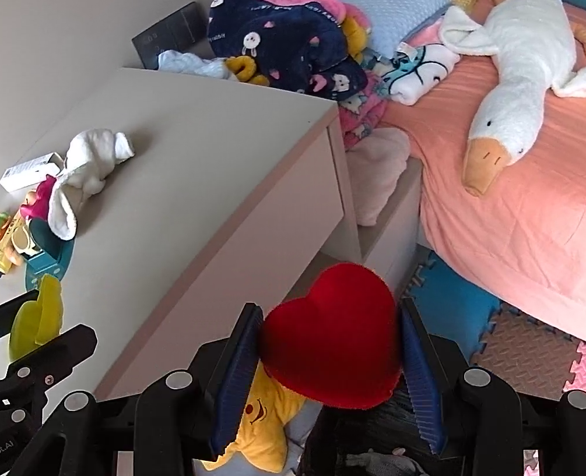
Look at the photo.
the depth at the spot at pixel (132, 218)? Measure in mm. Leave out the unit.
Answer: 320
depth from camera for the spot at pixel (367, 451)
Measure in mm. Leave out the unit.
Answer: 731
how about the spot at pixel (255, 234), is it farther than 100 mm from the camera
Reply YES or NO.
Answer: YES
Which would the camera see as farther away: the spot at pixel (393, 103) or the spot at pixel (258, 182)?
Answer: spot at pixel (393, 103)
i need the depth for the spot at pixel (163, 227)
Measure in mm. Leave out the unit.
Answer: 302
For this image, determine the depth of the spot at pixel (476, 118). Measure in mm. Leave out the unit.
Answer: 610
